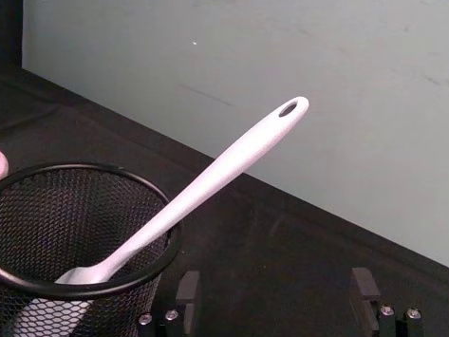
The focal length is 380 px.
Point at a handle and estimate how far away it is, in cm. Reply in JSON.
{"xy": [260, 139], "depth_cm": 16.7}
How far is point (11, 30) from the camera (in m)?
0.803
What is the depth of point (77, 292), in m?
0.137
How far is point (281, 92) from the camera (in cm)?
71.8
